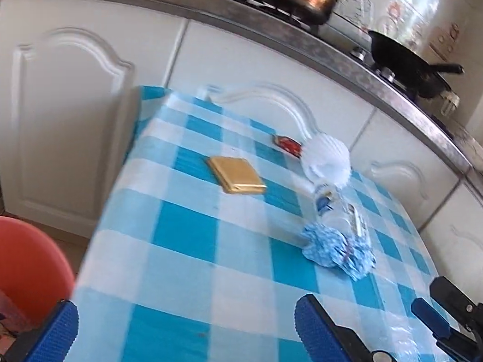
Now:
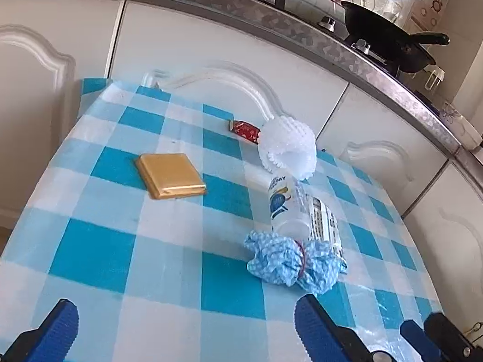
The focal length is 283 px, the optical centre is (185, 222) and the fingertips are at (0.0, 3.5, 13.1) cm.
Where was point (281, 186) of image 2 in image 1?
[325, 191]
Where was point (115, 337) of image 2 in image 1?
[212, 297]
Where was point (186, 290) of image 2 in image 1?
[261, 265]
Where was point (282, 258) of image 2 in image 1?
[334, 242]
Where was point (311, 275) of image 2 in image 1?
[352, 260]
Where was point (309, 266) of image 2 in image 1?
[352, 252]
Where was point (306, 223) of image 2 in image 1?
[347, 221]
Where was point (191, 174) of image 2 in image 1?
[253, 176]
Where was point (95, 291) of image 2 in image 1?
[193, 260]
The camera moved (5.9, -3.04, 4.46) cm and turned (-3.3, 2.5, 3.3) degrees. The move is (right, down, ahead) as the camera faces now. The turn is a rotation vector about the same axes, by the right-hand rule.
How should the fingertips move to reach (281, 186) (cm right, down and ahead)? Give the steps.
Match in image 1: (325, 191)
Lens distortion: too large to triangulate
Depth ≈ 28.7 cm
Right of the camera ≈ 10.1 cm
Down from the camera ≈ -3.7 cm
From the fingertips = (right, down, depth) - fingertips = (10.1, -3.7, 28.7) - (0.0, 3.5, 13.1) = (10.1, -7.2, 15.6) cm
Between the fingers? no
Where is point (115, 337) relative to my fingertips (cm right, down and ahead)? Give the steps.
Match in image 1: (212, 297)
Lens distortion: too large to triangulate
Depth ≈ 16.7 cm
Right of the camera ≈ -4.5 cm
Down from the camera ≈ 7.4 cm
From the fingertips = (right, down, depth) - fingertips = (-4.5, 7.4, 16.7) - (0.0, 3.5, 13.1) = (-4.5, 3.9, 3.6) cm
Between the fingers? no
